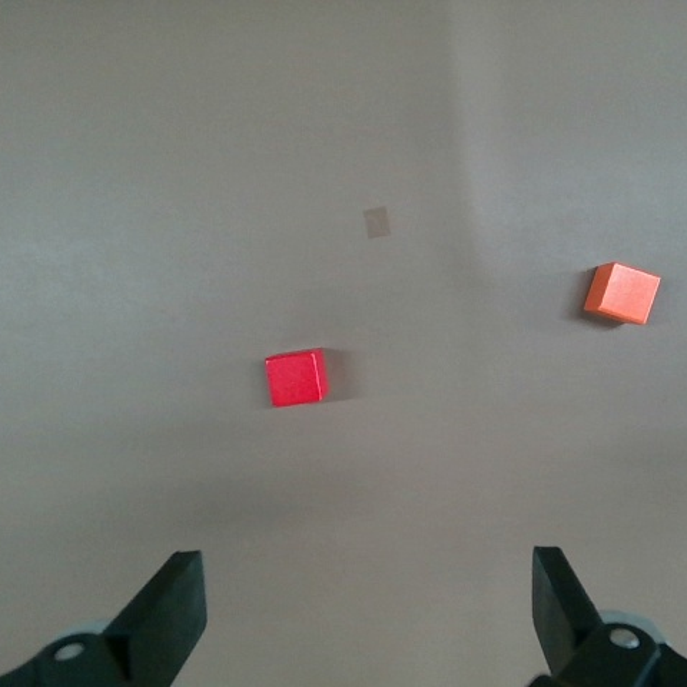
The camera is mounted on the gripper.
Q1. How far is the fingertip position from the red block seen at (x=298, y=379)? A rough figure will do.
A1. 39 cm

